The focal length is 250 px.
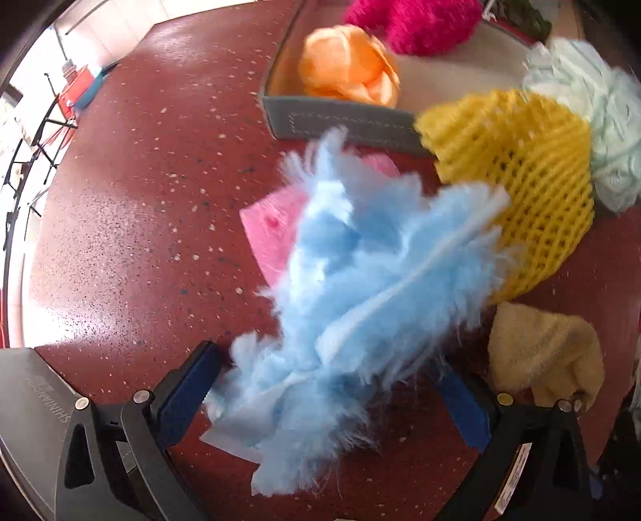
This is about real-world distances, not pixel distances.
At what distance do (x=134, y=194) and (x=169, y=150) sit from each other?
34 mm

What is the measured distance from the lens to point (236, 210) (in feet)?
0.36

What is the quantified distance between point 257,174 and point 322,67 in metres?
0.06

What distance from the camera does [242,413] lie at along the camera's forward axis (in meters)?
0.08

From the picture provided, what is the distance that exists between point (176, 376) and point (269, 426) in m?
0.04

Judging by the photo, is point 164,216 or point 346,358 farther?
point 164,216

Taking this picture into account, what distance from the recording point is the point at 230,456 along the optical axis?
98mm

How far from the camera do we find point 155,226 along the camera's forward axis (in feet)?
0.36

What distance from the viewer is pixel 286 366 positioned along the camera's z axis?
7.9 cm

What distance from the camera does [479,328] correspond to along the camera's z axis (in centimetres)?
10.5

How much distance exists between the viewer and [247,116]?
0.12m

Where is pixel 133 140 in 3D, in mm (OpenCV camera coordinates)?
(-131, -93, 114)

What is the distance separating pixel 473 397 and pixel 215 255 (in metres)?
0.12

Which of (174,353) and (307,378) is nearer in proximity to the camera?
(307,378)

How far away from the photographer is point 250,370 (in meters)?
0.09

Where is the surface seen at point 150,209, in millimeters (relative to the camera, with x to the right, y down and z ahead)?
(-96, -36, 110)

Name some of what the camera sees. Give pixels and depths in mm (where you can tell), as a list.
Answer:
- orange flower (347, 67): 75 mm
- mint bath pouf (592, 121)
- fluffy light-blue duster (359, 289)
- dark box (28, 401)
- yellow foam net (521, 188)
- pink sponge (273, 223): 98 mm
